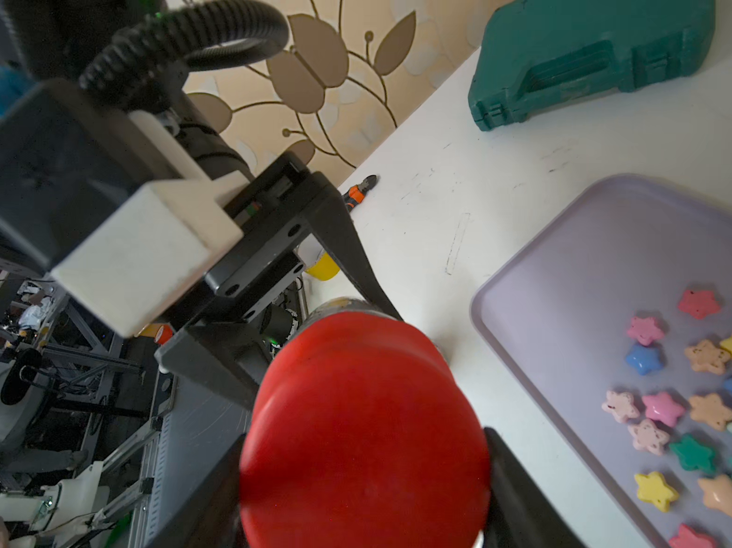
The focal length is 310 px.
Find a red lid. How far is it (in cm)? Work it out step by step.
Pixel: (364, 464)
Edge pixels: (247, 435), (483, 435)
Size in pixels = 483 - 247 = 236 px
Actual size ≈ 5.8 cm
Depth = focal length · actual size / size in pixels = 310 · 5.8 / 236 = 7.6 cm
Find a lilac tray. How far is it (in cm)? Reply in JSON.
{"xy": [638, 243], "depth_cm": 29.4}
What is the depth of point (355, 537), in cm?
7.5
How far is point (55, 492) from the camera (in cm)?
83.0
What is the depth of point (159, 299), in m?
0.07
